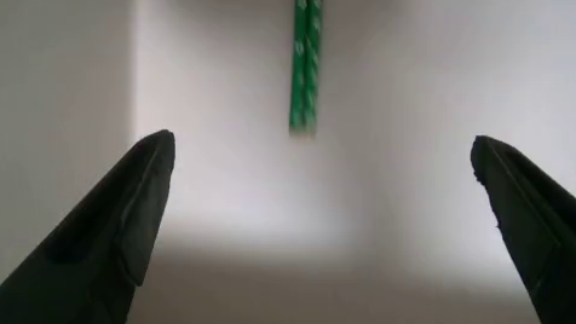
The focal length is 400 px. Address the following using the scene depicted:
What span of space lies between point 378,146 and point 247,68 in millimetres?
88

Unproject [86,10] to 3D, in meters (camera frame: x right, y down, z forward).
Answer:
(-0.085, -0.064, 0.167)

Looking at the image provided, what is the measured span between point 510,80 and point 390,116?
6.9cm

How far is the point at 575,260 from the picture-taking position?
0.076 m

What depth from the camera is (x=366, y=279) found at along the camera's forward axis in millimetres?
257

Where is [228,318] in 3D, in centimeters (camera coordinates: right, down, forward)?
(-4.0, 10.5, 26.8)

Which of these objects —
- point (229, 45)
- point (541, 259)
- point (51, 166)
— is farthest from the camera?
point (229, 45)

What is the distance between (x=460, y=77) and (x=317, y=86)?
0.080 meters

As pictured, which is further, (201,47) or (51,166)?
(201,47)

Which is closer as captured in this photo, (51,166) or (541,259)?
(541,259)

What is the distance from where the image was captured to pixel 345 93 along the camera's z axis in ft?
0.737

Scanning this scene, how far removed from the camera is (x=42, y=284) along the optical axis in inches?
2.68

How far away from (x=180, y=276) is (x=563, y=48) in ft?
0.871

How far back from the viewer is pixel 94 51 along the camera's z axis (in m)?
0.179

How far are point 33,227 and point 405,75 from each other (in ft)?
0.628

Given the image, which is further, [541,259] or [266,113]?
[266,113]

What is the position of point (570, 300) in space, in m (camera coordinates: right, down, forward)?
(0.057, 0.028, 0.079)

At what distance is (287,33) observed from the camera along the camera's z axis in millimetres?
215

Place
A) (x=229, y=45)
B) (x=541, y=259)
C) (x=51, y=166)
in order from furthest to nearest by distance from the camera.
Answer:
(x=229, y=45), (x=51, y=166), (x=541, y=259)

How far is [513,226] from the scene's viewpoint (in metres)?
0.099

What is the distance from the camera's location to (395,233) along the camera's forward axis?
0.811ft

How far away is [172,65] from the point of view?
22.3cm

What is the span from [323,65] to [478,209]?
13.0cm
